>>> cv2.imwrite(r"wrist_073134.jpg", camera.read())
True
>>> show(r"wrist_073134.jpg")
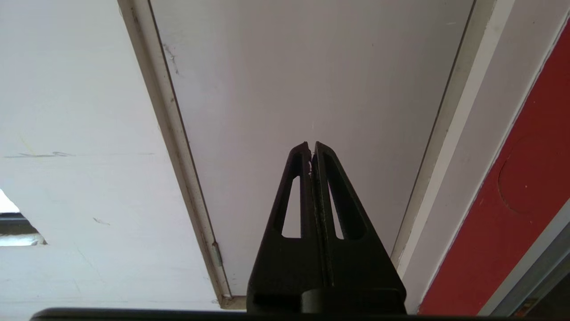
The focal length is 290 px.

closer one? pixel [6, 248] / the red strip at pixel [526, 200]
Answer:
The red strip at pixel [526, 200]
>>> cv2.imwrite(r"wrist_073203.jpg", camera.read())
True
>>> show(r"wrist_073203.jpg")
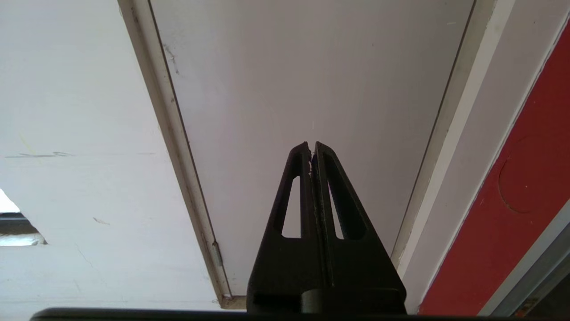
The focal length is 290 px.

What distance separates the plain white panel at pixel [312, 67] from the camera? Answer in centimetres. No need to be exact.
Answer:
52 cm
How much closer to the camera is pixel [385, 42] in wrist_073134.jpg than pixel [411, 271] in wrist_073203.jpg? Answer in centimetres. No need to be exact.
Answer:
36 cm
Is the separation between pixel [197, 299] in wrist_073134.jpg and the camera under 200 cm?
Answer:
Yes
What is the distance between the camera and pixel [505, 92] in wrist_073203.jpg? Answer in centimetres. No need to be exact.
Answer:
51 cm
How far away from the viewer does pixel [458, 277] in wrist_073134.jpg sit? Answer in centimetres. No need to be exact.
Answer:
73 cm
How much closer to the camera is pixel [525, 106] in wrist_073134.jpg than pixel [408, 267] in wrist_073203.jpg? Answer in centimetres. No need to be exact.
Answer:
33 cm
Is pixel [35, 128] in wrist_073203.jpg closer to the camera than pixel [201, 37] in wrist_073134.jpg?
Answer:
No
